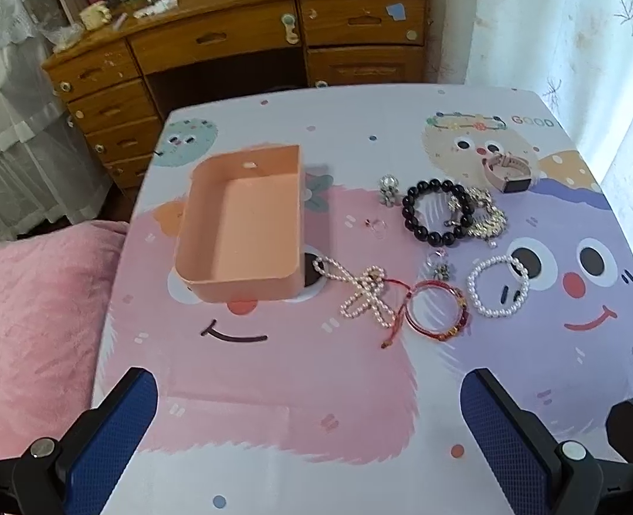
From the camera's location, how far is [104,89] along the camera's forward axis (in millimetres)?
928

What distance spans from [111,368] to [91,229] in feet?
1.40

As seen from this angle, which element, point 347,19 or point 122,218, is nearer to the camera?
point 347,19

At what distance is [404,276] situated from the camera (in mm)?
363

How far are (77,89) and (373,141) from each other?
1.04 metres

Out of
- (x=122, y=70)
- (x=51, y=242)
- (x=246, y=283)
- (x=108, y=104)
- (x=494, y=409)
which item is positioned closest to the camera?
(x=494, y=409)

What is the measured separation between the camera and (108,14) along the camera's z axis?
0.83 meters

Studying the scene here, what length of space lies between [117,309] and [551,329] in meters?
0.48

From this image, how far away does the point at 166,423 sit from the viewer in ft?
0.99

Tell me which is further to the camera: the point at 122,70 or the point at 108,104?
the point at 108,104

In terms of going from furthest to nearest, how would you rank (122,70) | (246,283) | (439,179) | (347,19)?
(122,70) → (347,19) → (439,179) → (246,283)

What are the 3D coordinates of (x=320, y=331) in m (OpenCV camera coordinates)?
(0.004, 0.070, 0.340)

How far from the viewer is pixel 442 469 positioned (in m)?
0.26

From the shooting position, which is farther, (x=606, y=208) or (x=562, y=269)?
(x=606, y=208)

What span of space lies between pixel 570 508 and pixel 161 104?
1.26 m

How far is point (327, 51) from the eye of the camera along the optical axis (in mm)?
891

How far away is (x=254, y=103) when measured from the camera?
55.6 centimetres

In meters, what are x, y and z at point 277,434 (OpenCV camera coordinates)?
(-0.034, 0.156, 0.292)

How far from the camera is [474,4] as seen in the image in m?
0.51

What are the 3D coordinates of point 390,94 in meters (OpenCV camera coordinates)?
(0.121, -0.265, 0.538)

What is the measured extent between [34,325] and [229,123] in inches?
20.38

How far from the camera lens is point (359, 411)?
29.6cm

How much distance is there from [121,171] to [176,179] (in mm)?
984
